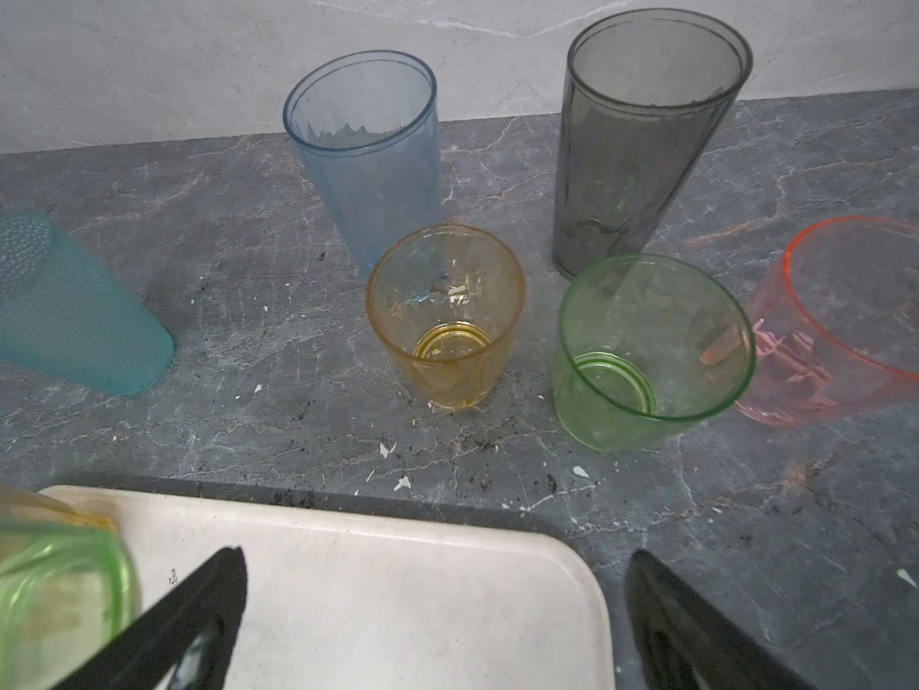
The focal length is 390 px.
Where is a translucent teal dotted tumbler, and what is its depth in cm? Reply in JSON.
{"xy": [92, 324], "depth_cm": 24.8}
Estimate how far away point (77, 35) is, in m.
0.40
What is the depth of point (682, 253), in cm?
30.2
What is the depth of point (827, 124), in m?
0.34
